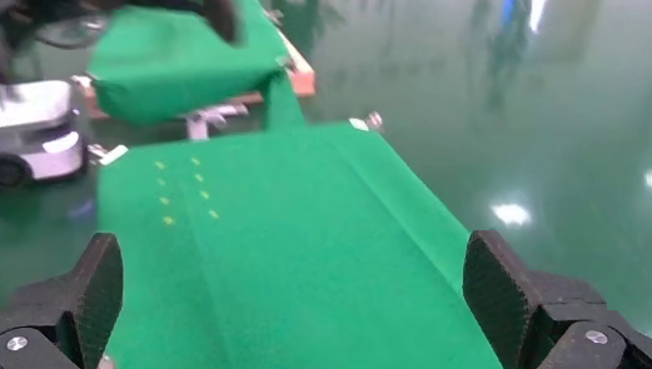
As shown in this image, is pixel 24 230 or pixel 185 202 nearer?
pixel 185 202

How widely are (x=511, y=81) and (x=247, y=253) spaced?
2.146 meters

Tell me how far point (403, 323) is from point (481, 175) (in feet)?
4.589

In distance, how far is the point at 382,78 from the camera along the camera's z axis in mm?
2700

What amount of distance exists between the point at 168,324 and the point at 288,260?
19.5cm

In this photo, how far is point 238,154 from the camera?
3.422 feet

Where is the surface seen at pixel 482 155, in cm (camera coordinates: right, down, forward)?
(56.9, -10.3, 211.0)

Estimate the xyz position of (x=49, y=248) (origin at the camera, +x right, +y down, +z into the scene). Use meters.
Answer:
(-0.822, 0.189, 1.529)

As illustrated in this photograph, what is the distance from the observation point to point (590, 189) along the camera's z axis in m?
1.927

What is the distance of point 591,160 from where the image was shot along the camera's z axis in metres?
2.074

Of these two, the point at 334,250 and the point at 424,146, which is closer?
the point at 334,250

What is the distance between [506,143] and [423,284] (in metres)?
1.566

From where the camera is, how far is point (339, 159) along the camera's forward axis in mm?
1017

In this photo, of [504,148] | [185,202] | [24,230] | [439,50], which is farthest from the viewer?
[439,50]

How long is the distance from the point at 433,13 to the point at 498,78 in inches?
38.72

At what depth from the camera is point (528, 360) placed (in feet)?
0.404

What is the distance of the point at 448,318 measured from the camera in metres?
0.698

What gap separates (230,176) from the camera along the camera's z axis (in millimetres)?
976

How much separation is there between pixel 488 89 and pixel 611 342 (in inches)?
102.42

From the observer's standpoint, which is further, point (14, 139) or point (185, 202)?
point (14, 139)

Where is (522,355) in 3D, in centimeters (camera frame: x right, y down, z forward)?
(4.3, 3.8, 12.3)

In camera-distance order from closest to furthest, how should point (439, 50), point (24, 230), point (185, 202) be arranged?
point (185, 202)
point (24, 230)
point (439, 50)

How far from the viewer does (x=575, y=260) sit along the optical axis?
163.0cm
